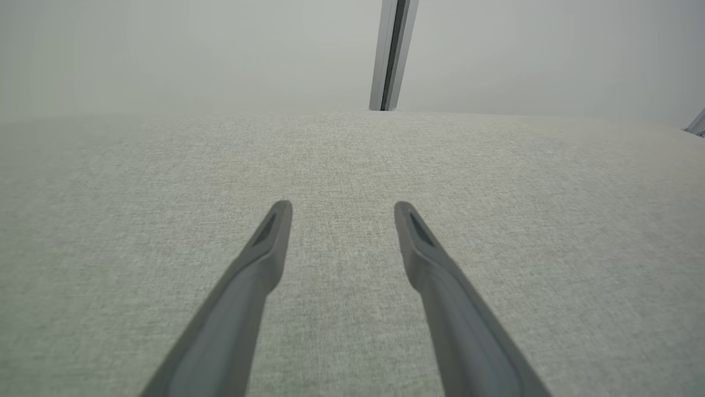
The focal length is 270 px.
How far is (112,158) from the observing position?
0.221m

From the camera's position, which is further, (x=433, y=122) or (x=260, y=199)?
(x=433, y=122)

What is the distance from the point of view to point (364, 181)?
21.0 centimetres

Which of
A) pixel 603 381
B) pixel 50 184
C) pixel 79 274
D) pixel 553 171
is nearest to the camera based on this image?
pixel 603 381

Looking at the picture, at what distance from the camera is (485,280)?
147mm

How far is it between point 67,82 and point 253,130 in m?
0.554

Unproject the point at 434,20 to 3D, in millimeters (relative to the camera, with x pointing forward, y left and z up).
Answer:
(556, -171, 350)

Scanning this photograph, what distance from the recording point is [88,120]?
11.22 inches

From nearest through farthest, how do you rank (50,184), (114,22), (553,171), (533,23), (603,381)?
(603,381)
(50,184)
(553,171)
(114,22)
(533,23)

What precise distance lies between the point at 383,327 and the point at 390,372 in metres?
0.018

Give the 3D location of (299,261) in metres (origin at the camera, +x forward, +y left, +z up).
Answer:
(0.149, 0.029, -0.040)

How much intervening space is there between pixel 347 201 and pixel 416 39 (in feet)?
1.729

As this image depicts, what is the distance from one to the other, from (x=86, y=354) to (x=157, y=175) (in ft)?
0.430

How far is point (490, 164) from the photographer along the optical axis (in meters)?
0.240

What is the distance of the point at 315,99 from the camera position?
2.027 feet

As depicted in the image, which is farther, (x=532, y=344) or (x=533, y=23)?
(x=533, y=23)

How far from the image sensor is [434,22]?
0.559m

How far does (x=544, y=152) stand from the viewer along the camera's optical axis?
26.1 cm

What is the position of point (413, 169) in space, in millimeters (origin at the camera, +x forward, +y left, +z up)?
(226, -51, 16)

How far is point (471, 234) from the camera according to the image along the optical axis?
17.2 centimetres

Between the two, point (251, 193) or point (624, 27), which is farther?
point (624, 27)

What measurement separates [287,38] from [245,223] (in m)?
0.484

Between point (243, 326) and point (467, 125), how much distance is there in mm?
302
